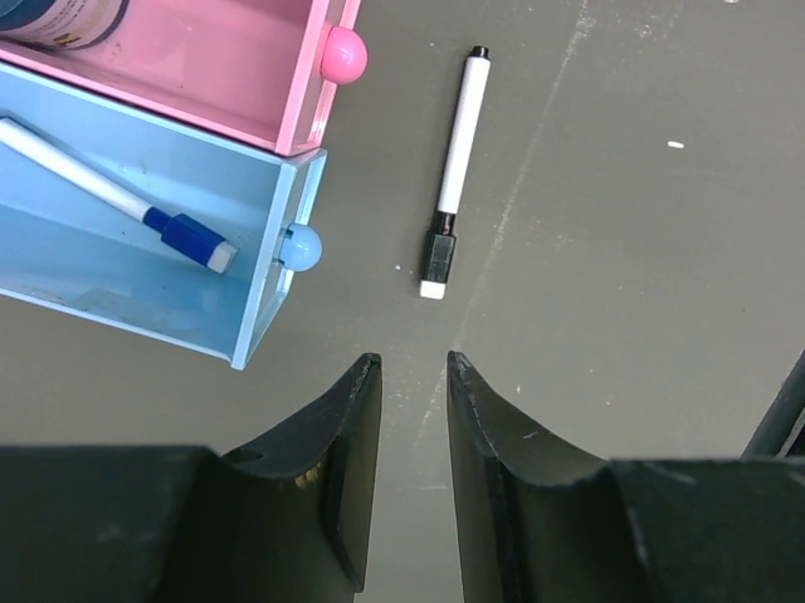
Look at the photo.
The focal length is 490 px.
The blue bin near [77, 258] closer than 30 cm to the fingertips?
Yes.
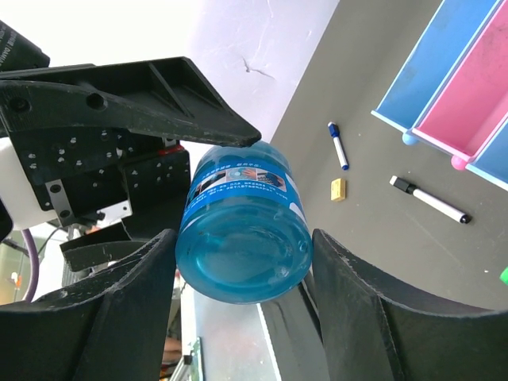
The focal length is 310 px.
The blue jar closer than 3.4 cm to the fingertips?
Yes.
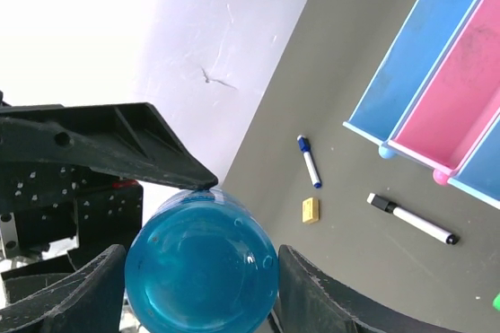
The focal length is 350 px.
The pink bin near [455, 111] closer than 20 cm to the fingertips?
No.
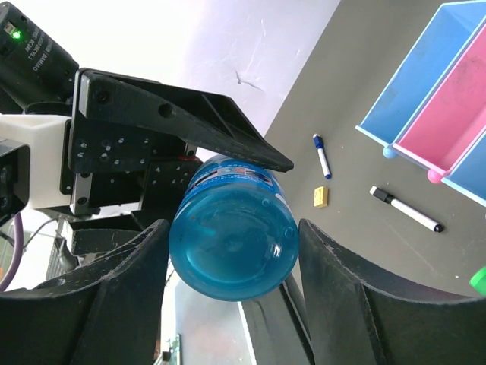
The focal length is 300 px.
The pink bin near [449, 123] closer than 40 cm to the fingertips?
Yes.
